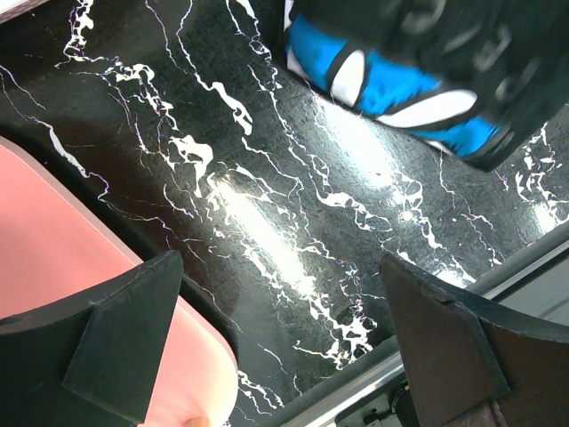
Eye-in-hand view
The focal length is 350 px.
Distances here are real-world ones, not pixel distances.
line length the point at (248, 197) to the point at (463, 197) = 8.6 inches
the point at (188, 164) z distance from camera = 12.4 inches
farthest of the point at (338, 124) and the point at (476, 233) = The point at (476, 233)
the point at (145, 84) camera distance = 11.5 inches
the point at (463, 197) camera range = 13.9 inches
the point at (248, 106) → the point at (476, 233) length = 10.7 inches
